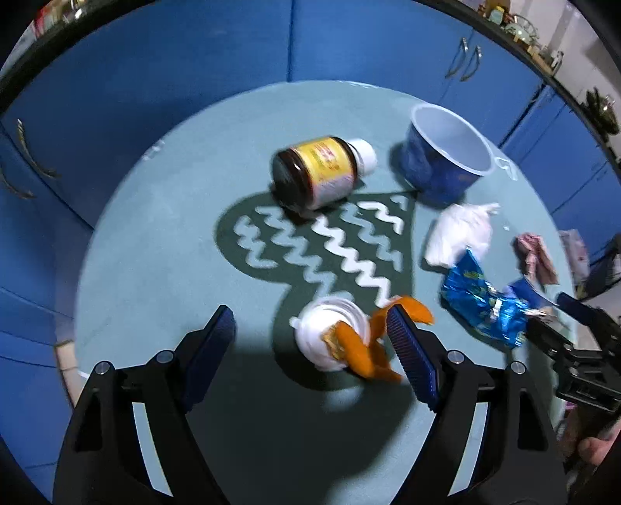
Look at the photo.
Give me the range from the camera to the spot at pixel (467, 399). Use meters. 0.049 m
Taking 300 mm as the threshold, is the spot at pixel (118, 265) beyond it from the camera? no
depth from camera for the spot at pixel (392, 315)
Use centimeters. 10.6 cm
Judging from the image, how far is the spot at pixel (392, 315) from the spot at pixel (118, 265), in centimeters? 18.9 cm
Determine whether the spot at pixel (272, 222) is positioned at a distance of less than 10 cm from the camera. no
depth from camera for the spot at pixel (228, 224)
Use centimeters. 16.0 cm
